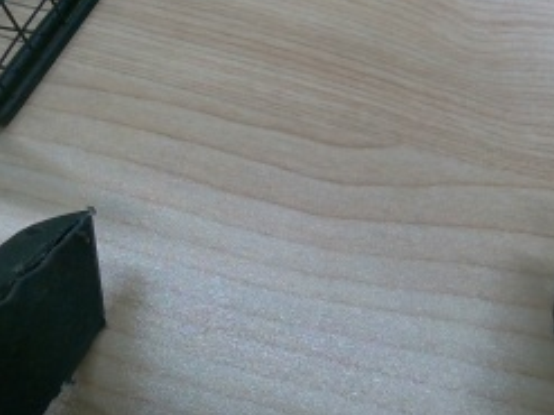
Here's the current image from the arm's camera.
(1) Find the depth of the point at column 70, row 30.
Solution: 0.131 meters
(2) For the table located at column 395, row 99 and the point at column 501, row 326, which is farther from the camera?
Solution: The table located at column 395, row 99
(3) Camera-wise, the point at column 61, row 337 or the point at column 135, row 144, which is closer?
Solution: The point at column 61, row 337
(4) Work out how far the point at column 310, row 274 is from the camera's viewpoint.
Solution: 0.101 meters
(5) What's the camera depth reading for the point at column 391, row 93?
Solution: 0.122 meters
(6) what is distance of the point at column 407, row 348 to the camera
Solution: 0.094 meters
